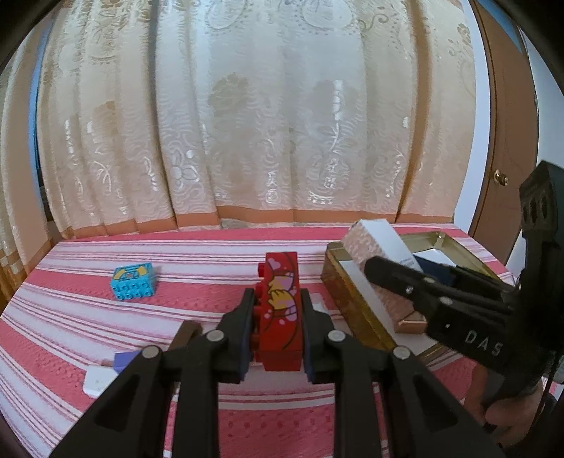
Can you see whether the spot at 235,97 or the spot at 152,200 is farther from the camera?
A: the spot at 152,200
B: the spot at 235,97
A: the spot at 152,200
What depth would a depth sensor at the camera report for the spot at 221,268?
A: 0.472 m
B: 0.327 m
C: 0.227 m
B: 0.327 m
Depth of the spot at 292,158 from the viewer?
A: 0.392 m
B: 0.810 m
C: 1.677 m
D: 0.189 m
A: 0.392 m
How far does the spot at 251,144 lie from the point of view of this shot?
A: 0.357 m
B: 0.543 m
A: 0.357 m
